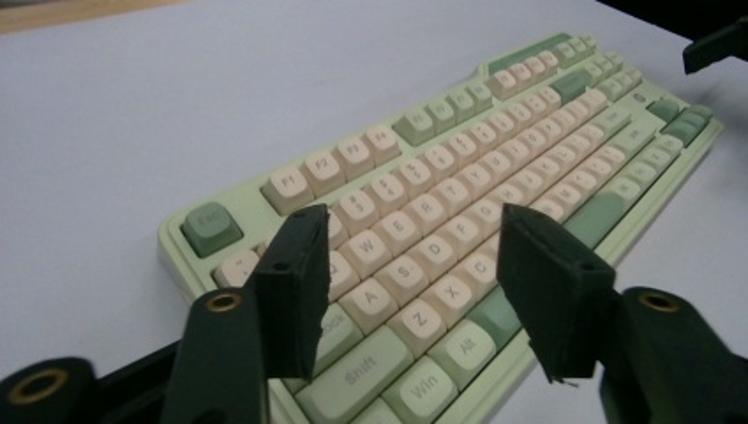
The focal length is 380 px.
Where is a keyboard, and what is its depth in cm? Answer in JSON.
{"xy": [556, 135], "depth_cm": 23.9}
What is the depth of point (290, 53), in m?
0.318
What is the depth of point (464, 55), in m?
0.354
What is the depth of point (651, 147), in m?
0.246
